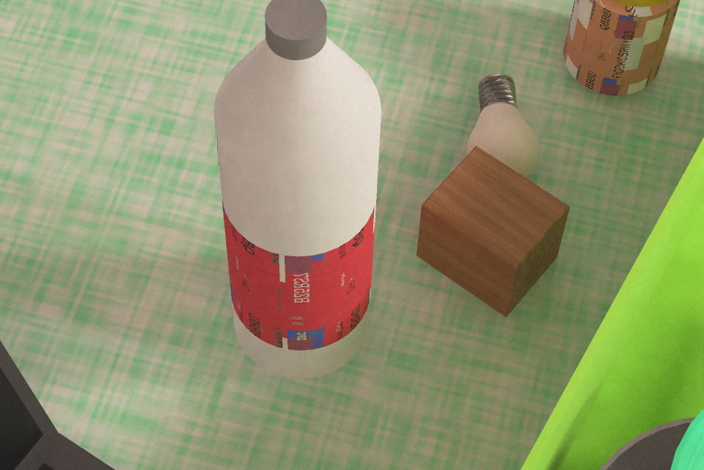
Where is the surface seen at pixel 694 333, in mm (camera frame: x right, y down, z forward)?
(221, 63, 1033)

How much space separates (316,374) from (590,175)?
0.24 metres

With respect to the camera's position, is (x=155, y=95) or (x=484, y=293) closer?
(x=484, y=293)

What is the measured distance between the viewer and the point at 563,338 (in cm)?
103.4

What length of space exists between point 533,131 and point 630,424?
229 millimetres

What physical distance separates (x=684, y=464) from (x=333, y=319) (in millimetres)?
234

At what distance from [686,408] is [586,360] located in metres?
0.20

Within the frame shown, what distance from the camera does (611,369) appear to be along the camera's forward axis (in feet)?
3.29

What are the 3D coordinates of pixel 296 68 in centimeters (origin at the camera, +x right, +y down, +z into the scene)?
(-2.7, -8.1, 78.2)

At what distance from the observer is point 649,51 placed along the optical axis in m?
1.09

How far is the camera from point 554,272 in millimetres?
1059

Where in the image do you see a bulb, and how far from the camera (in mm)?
(503,125), 1060 mm

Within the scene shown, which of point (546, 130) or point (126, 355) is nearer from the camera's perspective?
point (126, 355)

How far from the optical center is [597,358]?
858mm

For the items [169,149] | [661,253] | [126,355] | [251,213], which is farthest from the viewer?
[169,149]

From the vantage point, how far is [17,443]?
0.95 metres

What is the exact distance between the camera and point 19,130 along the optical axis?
3.640 ft

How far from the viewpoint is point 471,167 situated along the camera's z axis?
1.02 meters
